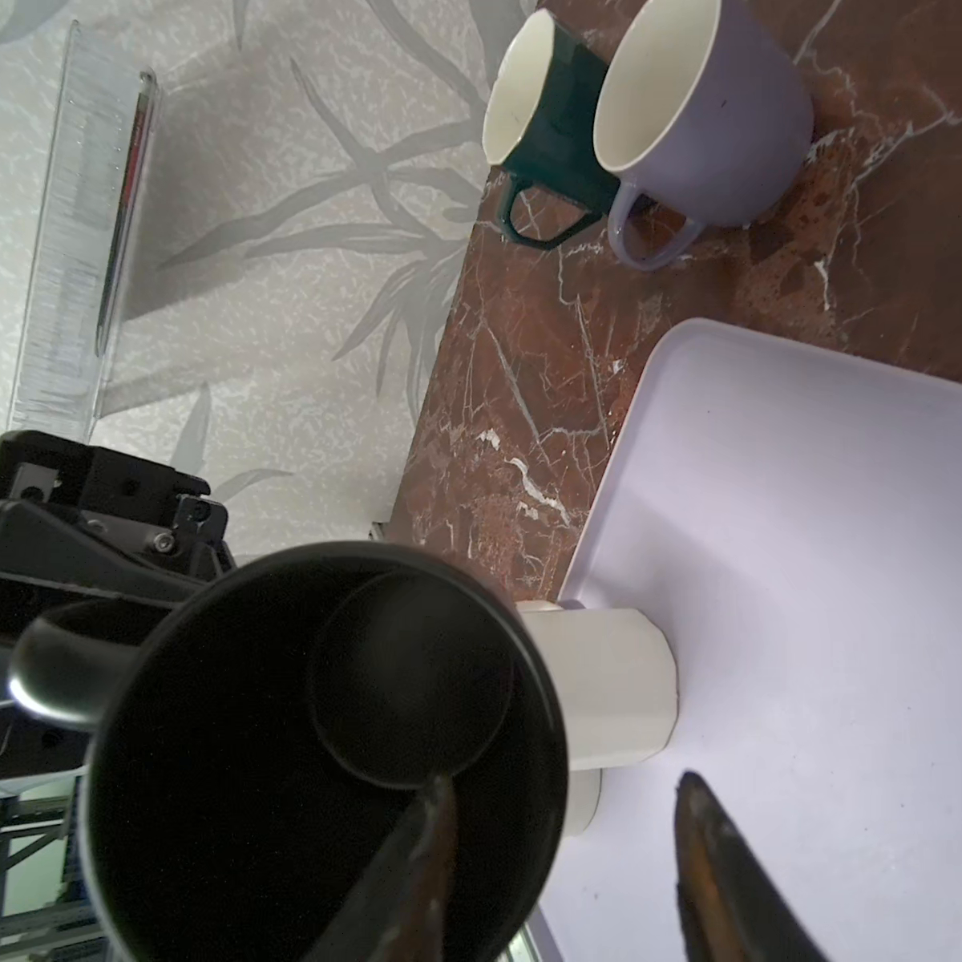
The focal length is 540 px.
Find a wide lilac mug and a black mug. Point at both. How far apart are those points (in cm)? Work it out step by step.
Wide lilac mug: at (701, 125), depth ≈ 25.2 cm
Black mug: at (210, 879), depth ≈ 10.2 cm
Gap across the image ≈ 26.2 cm
Depth gap = 25.2 − 10.2 = 15.0 cm
Distance = √(gap across the image² + depth gap²) = √(26.2² + 15.0²) = 30.2 cm
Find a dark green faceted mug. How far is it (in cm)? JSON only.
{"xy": [536, 138], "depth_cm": 32.3}
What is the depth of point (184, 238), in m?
0.596
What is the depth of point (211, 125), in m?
0.570
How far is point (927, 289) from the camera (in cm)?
23.0
